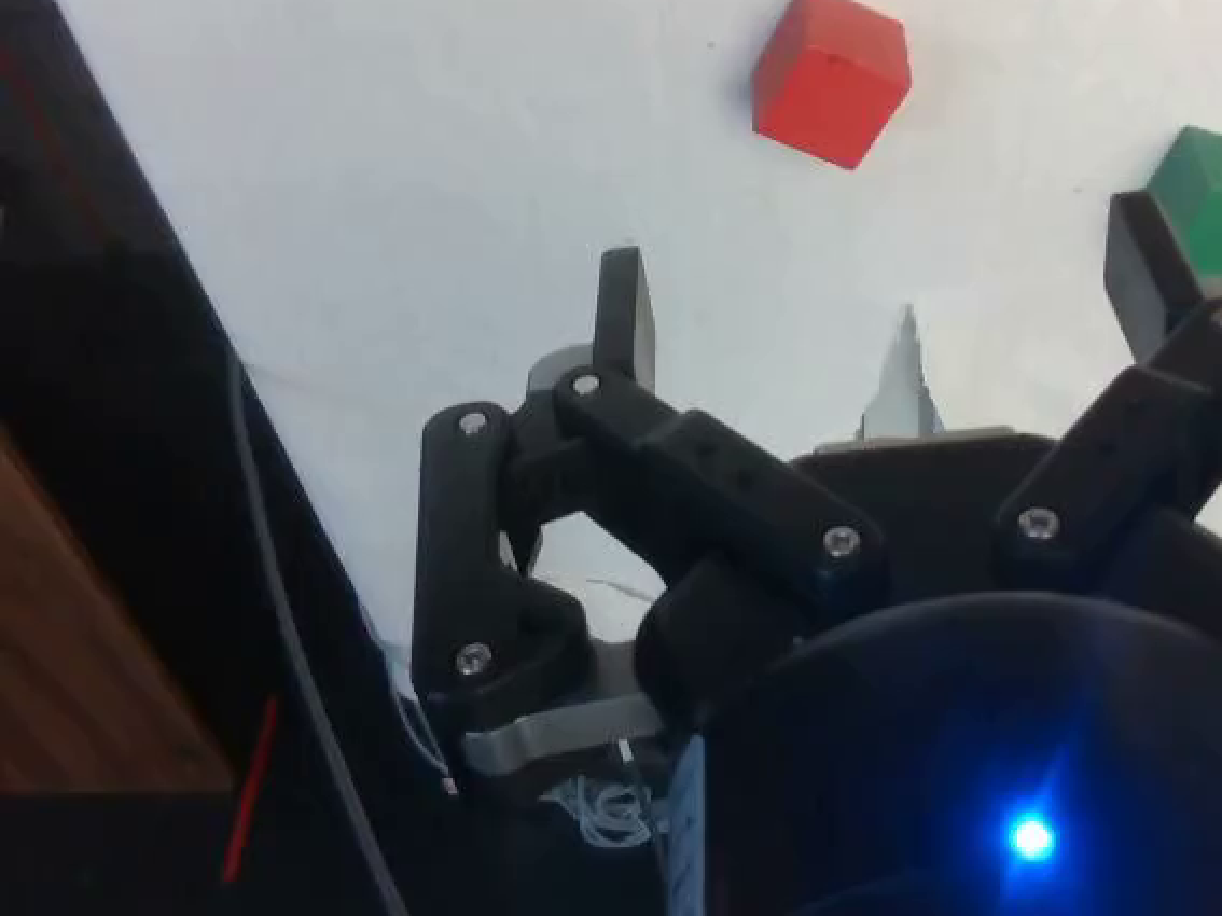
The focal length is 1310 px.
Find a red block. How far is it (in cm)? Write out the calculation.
Position in the image: (830, 74)
Edge pixels: (799, 150), (864, 7)
Size in pixels = √((864 - 799)² + (150 - 7)²) = 157 px
Real size ≈ 6.6 cm
Depth = focal length × real size / size in pixels = 1310 × 6.6 / 157 = 55.1 cm
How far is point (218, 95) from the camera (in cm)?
60.7
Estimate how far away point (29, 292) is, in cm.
140.4
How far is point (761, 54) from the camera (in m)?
0.584
